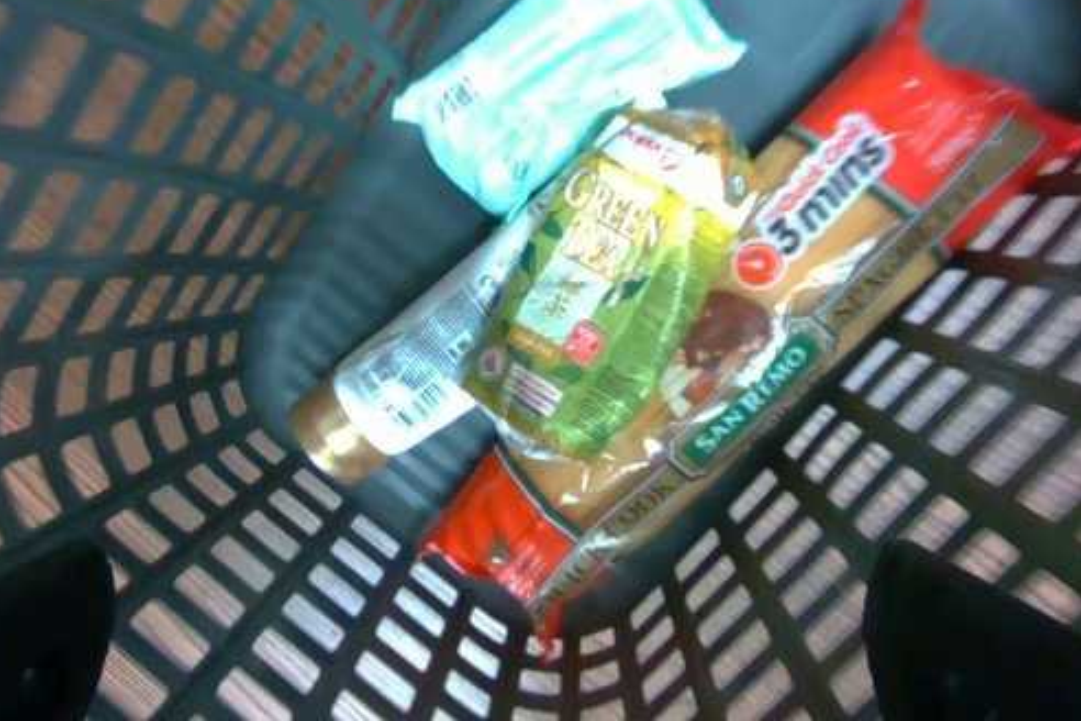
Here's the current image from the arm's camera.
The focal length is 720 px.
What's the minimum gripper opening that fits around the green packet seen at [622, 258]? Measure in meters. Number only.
0.069
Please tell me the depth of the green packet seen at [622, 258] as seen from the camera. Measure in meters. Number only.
0.275
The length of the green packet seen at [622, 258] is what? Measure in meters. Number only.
0.139
